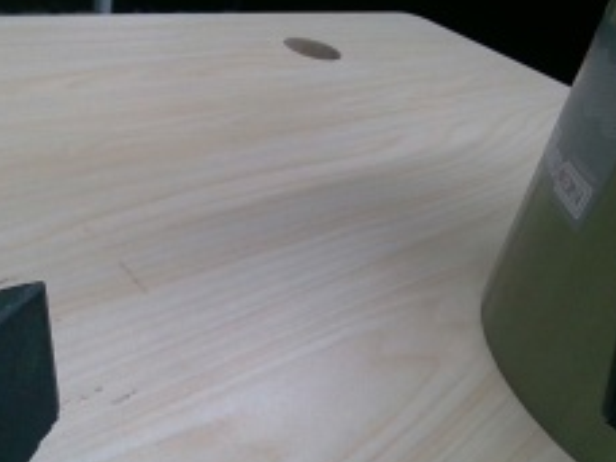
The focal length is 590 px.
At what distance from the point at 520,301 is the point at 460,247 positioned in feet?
0.26

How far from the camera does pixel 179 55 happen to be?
41.5cm

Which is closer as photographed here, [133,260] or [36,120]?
[133,260]

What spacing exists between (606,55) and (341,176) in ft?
0.52

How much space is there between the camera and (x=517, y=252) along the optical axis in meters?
0.22

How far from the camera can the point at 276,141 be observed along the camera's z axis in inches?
13.33

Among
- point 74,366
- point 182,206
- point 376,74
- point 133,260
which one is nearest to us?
point 74,366

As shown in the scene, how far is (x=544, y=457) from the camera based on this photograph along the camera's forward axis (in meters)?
0.20

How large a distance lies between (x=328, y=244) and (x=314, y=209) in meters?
0.03

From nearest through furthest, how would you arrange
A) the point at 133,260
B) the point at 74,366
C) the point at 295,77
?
the point at 74,366 < the point at 133,260 < the point at 295,77

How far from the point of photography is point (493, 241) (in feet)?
1.01

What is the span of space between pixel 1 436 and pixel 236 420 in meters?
0.11

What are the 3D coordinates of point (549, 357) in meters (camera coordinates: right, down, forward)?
(0.083, 0.044, 0.202)

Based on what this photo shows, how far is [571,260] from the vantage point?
19.3 centimetres

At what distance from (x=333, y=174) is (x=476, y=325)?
0.394 feet

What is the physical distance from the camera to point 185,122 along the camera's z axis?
331 mm

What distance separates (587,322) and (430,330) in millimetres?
63

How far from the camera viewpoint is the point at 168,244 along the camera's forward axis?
23.8 cm

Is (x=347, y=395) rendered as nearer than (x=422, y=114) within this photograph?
Yes

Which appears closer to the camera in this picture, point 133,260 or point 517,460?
point 517,460

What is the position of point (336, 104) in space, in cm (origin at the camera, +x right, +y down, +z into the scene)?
(1.9, -8.7, 41.1)

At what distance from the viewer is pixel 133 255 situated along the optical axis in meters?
0.23

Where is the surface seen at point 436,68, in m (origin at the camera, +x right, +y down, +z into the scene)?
(0.115, -0.146, 0.543)
